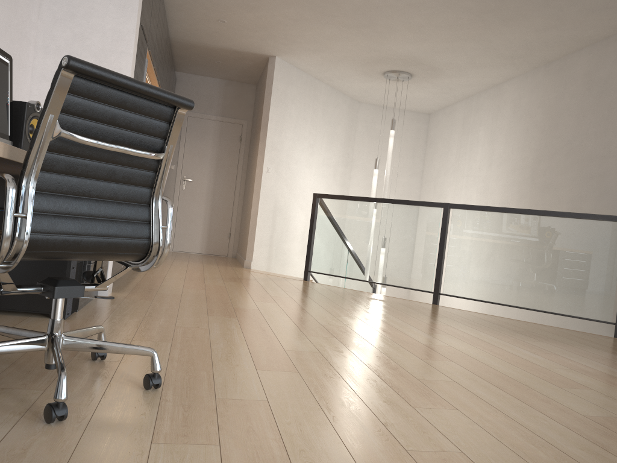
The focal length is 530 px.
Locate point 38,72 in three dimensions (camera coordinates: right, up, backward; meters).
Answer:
(-1.74, 1.02, -3.44)

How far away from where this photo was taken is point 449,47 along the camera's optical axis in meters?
5.73

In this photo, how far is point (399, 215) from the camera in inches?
217

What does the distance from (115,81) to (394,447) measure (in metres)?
1.33

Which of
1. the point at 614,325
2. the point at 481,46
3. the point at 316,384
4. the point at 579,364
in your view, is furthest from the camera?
the point at 481,46

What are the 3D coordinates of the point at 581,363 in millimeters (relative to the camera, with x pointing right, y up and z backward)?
(1617, -779, -3161)

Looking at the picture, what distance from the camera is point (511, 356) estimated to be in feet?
10.2

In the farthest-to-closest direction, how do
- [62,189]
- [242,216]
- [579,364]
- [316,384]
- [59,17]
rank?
1. [242,216]
2. [59,17]
3. [579,364]
4. [316,384]
5. [62,189]

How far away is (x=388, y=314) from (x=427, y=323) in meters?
0.35

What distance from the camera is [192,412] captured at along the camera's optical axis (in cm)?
166

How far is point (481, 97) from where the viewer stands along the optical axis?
7240mm

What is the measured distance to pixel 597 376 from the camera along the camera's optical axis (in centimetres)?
285

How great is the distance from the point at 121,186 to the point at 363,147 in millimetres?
7188

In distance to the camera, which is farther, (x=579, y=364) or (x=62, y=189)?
(x=579, y=364)

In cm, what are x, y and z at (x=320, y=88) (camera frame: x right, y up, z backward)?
(18, 205, -764)

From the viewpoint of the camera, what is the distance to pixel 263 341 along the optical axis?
2756 mm

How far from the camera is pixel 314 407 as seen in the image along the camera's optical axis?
6.04ft

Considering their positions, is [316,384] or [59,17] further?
[59,17]

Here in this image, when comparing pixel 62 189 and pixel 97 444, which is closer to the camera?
pixel 97 444

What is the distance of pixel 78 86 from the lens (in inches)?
58.4

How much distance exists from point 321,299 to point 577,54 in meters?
3.62

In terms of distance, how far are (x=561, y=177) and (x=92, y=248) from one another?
5.01 metres

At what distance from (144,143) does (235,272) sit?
14.7 ft
